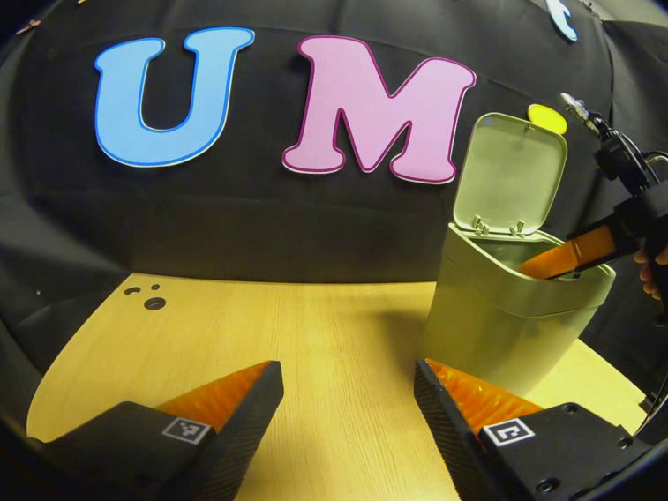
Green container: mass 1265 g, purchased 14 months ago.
Q1. The bin located at (505, 330) — depth? Answer in a sentence.
A1. The camera is separated from the bin located at (505, 330) by 25.6 centimetres.

Q2. How far does the tabletop located at (275, 330) lie from the point of view of this shot? Answer in a sentence.
A2. Looking through the camera, the tabletop located at (275, 330) is about 51.7 centimetres away.

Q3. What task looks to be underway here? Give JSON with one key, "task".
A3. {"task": "reaching into an open bin with a second gripper, maybe to drop something in or take something out"}

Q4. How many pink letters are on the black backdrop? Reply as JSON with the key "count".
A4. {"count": 1}

Q5. For the spot at pixel (468, 157) and the spot at pixel (139, 253), whose distance to the camera is larger? Answer in a sentence.
A5. Of the two, the spot at pixel (468, 157) and the spot at pixel (139, 253), the farther is the spot at pixel (139, 253).

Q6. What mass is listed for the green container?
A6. The green container's mass is listed as 1265 g.

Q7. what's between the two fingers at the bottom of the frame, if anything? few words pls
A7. Nothing, it's empty

